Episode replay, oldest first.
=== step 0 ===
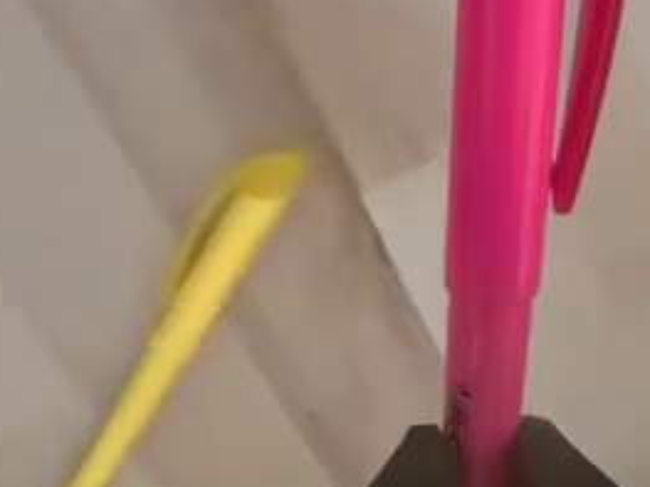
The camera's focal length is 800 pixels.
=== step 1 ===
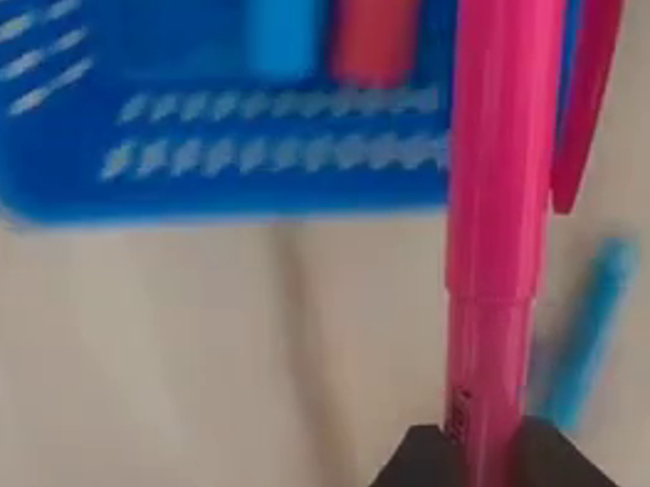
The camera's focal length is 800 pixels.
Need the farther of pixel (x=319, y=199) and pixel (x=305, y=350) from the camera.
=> Pixel (x=305, y=350)
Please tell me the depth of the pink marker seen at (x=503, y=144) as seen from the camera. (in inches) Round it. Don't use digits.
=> Three inches
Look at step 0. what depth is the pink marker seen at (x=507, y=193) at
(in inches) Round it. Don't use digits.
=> Three inches
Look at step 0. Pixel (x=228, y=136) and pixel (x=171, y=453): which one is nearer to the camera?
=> Pixel (x=228, y=136)
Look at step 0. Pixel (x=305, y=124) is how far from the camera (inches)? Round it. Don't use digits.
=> Eight inches
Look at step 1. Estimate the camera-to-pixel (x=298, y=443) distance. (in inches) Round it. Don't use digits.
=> Ten inches
